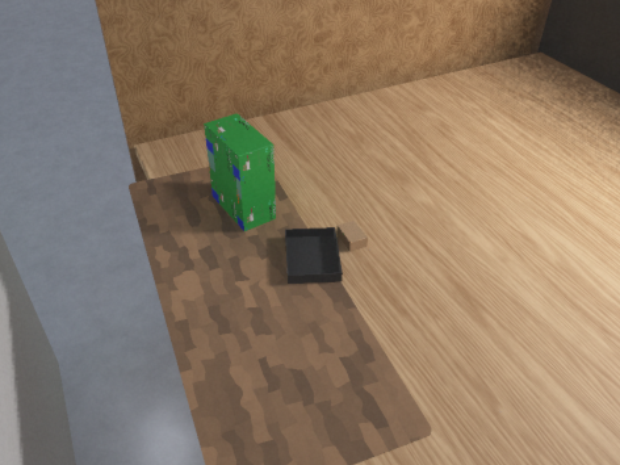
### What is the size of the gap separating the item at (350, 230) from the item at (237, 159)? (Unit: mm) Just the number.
116

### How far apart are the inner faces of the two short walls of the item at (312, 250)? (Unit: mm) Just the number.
110

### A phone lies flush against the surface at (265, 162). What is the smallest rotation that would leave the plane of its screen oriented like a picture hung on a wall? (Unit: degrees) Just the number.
0

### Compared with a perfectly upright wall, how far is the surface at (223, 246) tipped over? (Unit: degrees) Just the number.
90

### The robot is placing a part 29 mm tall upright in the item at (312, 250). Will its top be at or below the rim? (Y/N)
N

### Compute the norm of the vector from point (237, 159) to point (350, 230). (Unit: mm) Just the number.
231

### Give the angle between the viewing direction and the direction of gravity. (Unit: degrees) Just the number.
49

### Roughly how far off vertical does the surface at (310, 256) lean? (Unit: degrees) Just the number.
90

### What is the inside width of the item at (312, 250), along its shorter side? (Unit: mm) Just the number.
84

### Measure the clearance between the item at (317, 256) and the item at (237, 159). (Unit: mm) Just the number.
52

